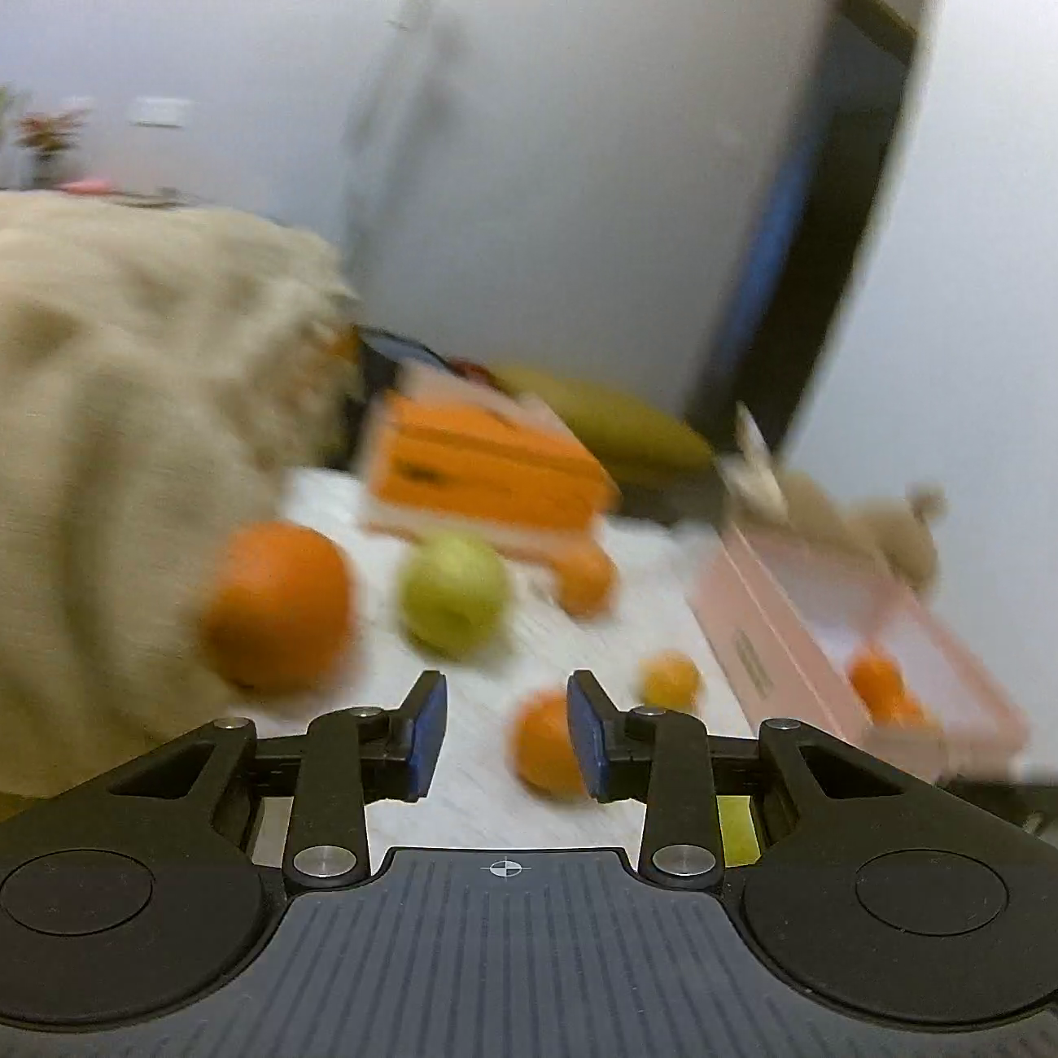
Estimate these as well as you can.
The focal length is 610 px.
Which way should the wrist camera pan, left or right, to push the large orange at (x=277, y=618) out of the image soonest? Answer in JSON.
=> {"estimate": "right"}
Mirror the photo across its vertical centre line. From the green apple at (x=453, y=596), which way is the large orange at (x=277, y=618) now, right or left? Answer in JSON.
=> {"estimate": "right"}
